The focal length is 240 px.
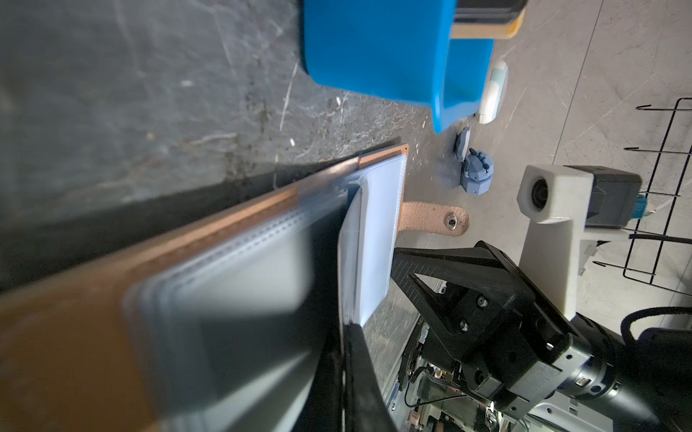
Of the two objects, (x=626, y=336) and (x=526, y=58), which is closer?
(x=626, y=336)

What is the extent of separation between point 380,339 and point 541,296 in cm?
13.1

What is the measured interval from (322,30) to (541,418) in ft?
1.702

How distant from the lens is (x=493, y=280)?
6.14 inches

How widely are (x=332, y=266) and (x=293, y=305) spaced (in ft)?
0.076

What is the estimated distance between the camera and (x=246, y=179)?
6.3 cm

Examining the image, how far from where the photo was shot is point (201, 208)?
55 millimetres

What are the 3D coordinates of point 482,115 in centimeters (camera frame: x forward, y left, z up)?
(47.1, -26.7, 16.2)

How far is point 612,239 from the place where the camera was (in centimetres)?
13.8

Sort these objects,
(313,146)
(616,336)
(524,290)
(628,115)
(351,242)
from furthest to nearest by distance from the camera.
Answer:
(628,115) > (616,336) > (524,290) > (351,242) > (313,146)

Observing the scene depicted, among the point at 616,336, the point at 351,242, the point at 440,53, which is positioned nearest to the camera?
the point at 440,53

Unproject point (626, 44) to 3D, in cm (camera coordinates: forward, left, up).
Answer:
(49.2, -57.6, 30.5)

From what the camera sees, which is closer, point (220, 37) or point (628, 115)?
point (220, 37)

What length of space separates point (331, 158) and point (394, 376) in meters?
0.361

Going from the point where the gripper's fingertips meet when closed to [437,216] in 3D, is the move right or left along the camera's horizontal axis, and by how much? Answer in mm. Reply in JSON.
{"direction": "right", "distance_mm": 67}

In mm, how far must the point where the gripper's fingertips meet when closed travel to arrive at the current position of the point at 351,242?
38

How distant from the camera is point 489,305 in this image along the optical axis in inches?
6.19

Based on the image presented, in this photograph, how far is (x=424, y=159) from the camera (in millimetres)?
217

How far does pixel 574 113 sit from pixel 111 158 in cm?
77.4

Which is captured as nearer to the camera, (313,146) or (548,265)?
(313,146)

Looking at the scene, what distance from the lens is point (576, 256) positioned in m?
0.141

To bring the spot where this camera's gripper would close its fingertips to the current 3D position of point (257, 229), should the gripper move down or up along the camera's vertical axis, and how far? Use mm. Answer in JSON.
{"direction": "up", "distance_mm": 45}

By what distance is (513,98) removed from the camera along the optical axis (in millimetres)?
599

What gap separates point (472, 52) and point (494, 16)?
2.05 inches

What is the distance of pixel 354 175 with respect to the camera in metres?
0.103

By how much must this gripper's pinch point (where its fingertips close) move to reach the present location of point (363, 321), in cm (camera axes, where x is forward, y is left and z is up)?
(5.7, -1.2, -1.7)

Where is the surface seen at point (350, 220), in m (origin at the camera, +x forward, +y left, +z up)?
(0.102, -0.002, -0.006)
